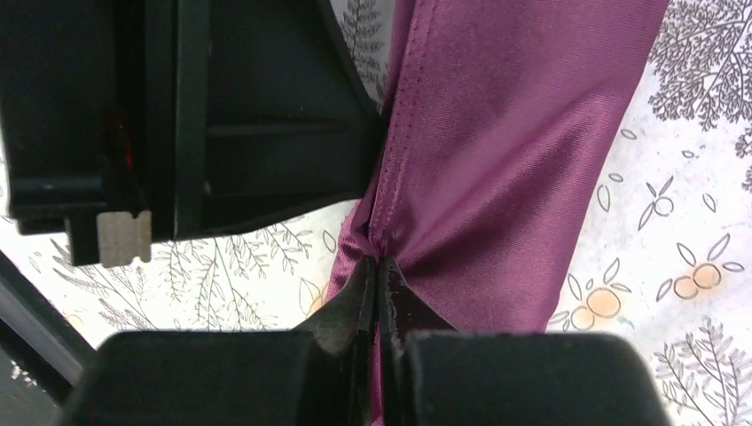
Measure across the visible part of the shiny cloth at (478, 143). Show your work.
Real span ~ 7.6 cm
Edge pixels: (390, 122), (598, 173)
Span in pixels = sqrt((598 - 390)**2 + (173 - 122)**2) = 214 px
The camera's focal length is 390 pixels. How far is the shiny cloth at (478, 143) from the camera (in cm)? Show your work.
Depth = focal length * real span / span in pixels = 390 * 7.6 / 214 = 13.9 cm
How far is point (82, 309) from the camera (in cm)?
18.0
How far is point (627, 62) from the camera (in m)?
0.128
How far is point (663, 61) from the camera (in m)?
0.129
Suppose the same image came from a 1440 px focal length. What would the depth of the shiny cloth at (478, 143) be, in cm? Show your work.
Depth = focal length * real span / span in pixels = 1440 * 7.6 / 214 = 51.1 cm
